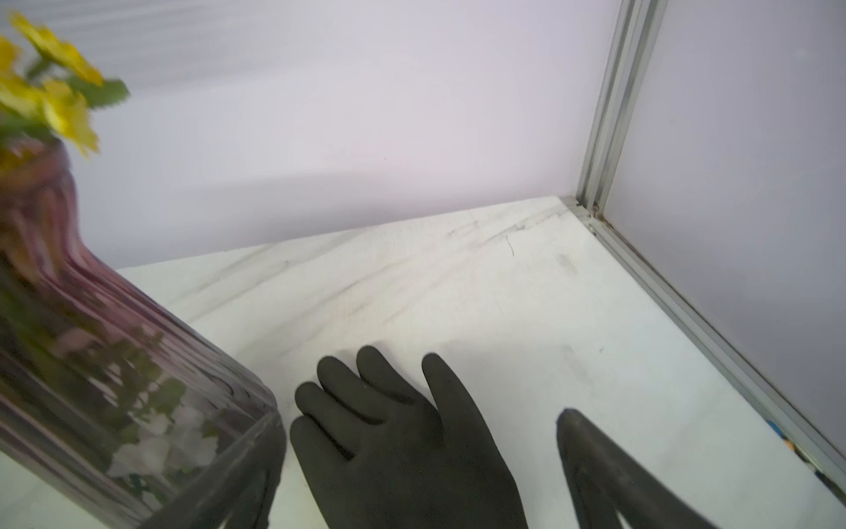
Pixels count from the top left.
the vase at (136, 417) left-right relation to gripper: left
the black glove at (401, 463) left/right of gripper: left
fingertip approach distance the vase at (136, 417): 31 mm
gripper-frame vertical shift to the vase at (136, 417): down by 39 mm
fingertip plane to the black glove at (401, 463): 56 mm
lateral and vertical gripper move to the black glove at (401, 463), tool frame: left by 12 mm, down by 113 mm
